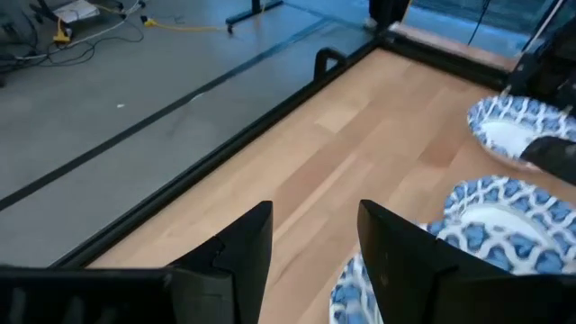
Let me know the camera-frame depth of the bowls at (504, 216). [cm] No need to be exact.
40cm
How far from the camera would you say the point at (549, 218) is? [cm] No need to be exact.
38cm
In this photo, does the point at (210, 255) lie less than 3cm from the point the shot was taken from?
No
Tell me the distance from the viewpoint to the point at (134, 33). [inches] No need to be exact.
108in
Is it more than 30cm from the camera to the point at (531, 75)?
Yes
